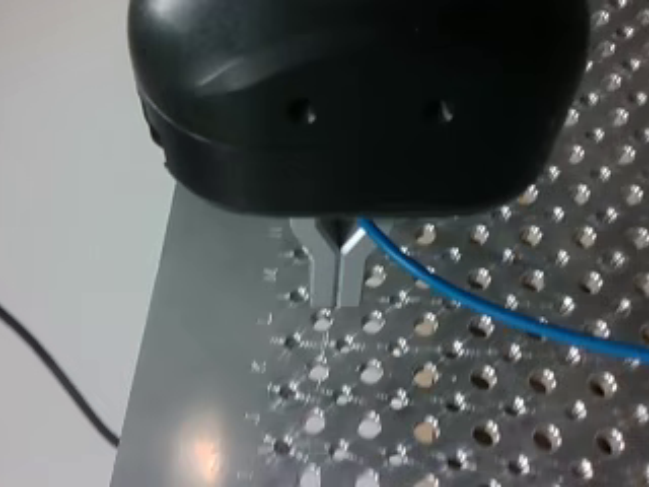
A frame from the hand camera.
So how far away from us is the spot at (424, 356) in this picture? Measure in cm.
23.1
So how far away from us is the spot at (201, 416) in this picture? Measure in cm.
22.7
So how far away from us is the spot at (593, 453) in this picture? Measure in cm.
21.1
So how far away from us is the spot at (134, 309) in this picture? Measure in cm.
25.6
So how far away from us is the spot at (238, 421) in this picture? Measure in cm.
22.5
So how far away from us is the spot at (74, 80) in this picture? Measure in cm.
32.3
